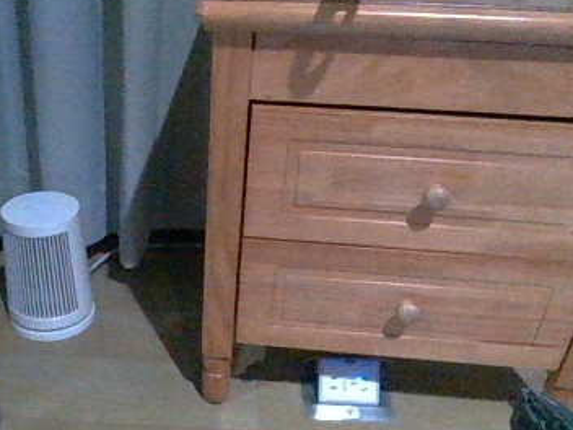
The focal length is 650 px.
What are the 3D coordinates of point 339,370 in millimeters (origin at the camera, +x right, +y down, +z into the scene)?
(68, 205, 859)

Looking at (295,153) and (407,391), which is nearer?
(295,153)

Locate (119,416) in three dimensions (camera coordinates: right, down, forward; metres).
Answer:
(-0.207, 0.251, 0.775)

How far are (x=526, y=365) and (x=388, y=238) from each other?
24.9 centimetres

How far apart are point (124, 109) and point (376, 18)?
17.96 inches

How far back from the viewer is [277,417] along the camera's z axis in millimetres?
799

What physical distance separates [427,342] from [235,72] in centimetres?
39.9

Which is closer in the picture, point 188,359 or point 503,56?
point 503,56

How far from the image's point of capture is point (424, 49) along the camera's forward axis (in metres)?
0.644

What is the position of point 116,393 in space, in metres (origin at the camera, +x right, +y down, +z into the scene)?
(-0.221, 0.232, 0.811)

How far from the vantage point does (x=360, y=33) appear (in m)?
0.617

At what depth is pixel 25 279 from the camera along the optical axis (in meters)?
0.832

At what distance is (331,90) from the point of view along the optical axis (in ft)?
2.151

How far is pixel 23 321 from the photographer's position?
85.8 centimetres

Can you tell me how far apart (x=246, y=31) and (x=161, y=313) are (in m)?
0.494

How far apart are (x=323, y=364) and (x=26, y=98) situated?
1.903 ft

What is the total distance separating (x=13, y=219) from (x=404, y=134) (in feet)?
1.639

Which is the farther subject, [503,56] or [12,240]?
[12,240]

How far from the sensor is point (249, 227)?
71.6cm

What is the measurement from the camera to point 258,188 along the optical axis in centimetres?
69.4

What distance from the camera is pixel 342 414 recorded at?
32.10 inches
